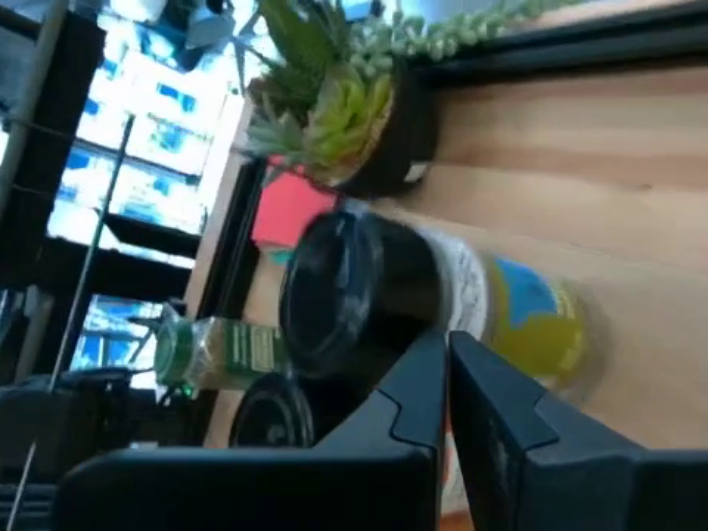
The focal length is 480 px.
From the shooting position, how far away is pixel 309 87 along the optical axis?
0.31 m

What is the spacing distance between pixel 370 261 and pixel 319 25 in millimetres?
243

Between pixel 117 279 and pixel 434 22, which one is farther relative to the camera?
pixel 117 279

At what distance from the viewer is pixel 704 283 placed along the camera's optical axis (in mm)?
176

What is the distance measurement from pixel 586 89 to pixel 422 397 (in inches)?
9.10

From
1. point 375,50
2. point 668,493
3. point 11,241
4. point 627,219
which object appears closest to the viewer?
point 668,493

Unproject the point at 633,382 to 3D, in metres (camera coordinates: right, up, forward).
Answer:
(0.117, -0.049, 0.188)

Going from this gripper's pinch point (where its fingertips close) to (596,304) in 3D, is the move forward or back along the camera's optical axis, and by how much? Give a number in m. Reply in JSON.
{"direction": "forward", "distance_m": 0.100}

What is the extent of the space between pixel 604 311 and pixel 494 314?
96 millimetres

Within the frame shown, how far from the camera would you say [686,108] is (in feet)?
0.64

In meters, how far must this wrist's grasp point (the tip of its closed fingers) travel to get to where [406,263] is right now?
0.02

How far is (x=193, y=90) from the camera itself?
3106 mm

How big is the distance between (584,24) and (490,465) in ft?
0.80

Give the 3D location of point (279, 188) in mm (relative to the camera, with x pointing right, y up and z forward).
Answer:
(-68, 73, 460)

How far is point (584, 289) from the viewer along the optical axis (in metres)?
0.21

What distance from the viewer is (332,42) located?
0.30m

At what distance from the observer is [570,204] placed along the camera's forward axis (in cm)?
23.2

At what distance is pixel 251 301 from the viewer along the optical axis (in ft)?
1.66

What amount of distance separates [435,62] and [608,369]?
218 mm

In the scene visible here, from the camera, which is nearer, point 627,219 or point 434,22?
point 627,219

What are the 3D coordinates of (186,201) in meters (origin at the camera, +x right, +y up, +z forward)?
(-1.057, 0.410, 3.174)

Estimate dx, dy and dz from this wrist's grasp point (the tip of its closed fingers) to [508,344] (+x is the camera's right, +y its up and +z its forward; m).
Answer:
(0.027, -0.006, 0.040)

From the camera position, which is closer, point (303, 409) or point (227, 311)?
point (303, 409)

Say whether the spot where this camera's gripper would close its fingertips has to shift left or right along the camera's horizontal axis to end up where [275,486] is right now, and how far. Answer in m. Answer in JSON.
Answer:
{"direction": "left", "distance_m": 0.027}

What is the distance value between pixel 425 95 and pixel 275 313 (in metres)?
0.25

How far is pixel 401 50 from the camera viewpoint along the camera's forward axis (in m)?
0.29

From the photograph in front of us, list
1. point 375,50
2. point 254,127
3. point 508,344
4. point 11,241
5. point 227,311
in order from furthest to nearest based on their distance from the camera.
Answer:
1. point 11,241
2. point 227,311
3. point 254,127
4. point 375,50
5. point 508,344
